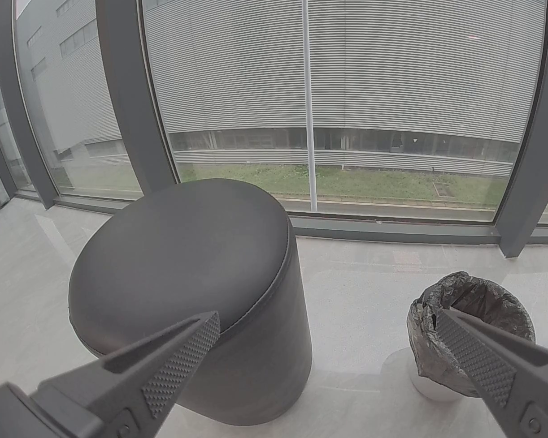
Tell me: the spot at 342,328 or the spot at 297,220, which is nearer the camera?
Going with the spot at 342,328.

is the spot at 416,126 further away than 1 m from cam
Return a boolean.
False

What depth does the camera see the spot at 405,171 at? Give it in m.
Roughly 0.708 m from the viewpoint.

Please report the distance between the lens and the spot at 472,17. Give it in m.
The spot at 472,17 sits about 0.348 m away.

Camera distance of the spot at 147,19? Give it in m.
Approximately 0.634 m.

